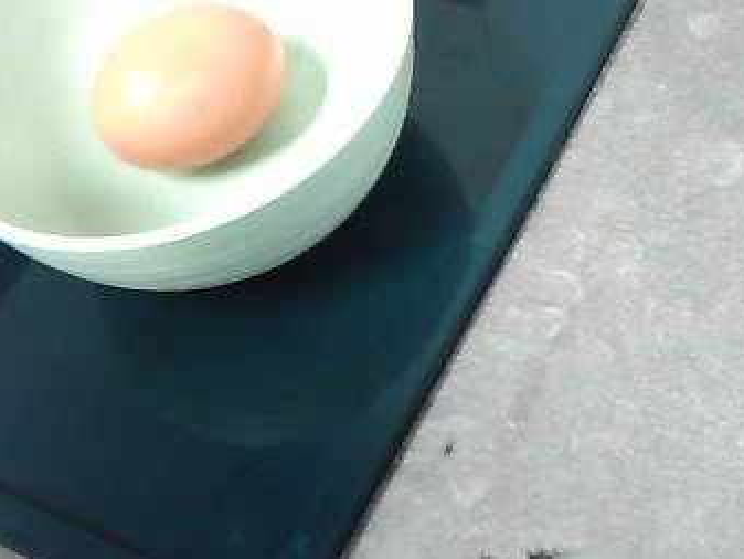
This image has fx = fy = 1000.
The breadth of the egg is about 5 cm.
